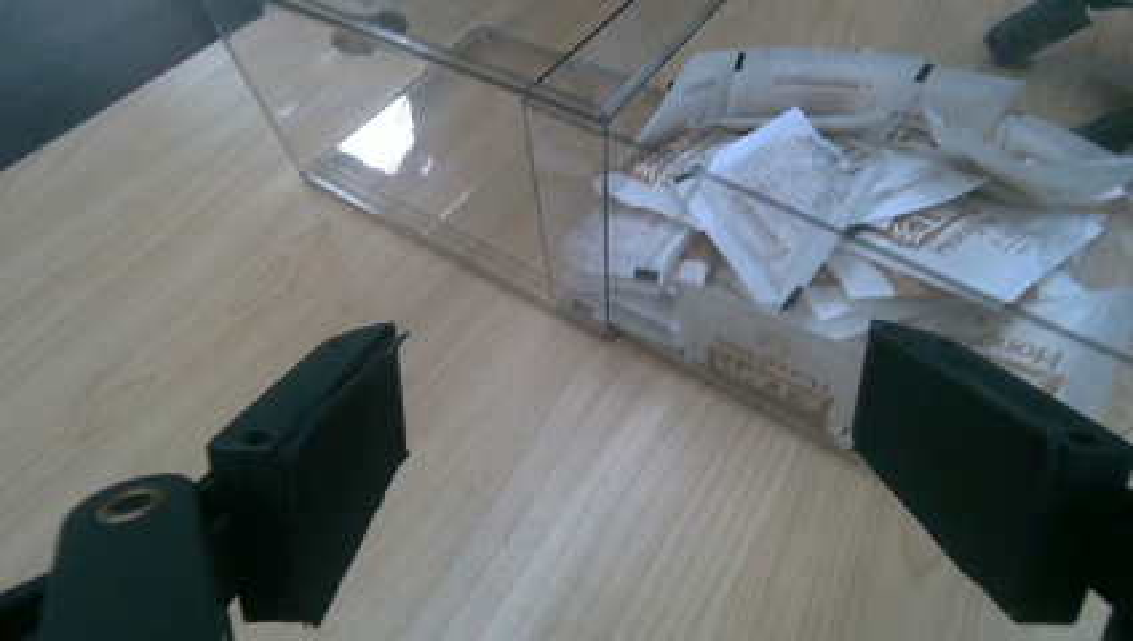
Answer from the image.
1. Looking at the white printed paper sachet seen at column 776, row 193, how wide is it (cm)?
4.8 cm
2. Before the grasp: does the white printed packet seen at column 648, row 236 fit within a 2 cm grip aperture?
no
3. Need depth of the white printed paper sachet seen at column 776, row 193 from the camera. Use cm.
18.6 cm
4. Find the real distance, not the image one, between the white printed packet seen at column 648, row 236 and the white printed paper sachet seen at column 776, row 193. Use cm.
4.4 cm
